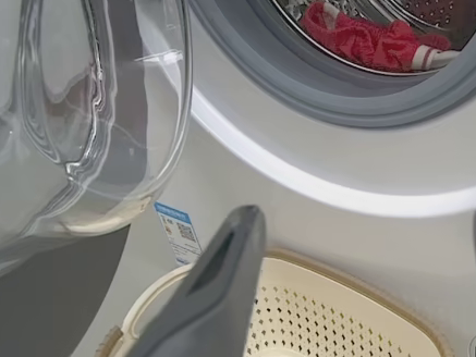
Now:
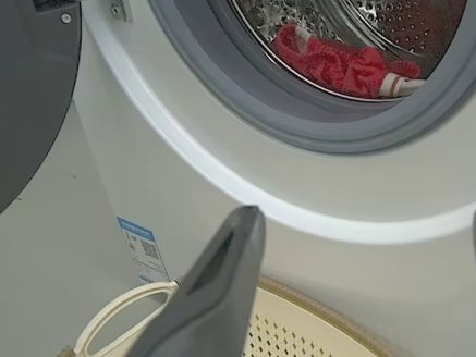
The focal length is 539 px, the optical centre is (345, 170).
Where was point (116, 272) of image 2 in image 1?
[151, 257]
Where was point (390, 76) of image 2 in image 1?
[422, 49]
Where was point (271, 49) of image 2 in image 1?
[300, 27]
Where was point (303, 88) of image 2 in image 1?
[333, 65]
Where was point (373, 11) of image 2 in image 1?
out of view
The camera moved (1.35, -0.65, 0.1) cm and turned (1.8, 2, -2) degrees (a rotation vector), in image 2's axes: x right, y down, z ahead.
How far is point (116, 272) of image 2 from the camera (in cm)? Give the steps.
In image 1: (151, 257)
Lens distortion: small
With the camera's turn undone = (151, 257) rotated by (-1.8, -2, 2) degrees = (125, 268)
Disparity in x = 125 − 116 = 9 px, too small to triangulate
Depth by eye ≈ 71.8 cm
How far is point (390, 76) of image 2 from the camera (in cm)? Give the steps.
In image 1: (422, 49)
Lens distortion: small
With the camera's turn undone = (422, 49) rotated by (-1.8, -2, 2) degrees = (406, 70)
Disparity in x = 406 − 390 = 16 px
Pixels from centre = 406 − 345 = 61 px
Depth = (focal length × move right − pixels from centre × move ahead) / disparity = (539 × 1.35 − 61 × 0.1) / 16 = (727.65 − 6.1) / 16 = 721.55 / 16 = 45.1 cm
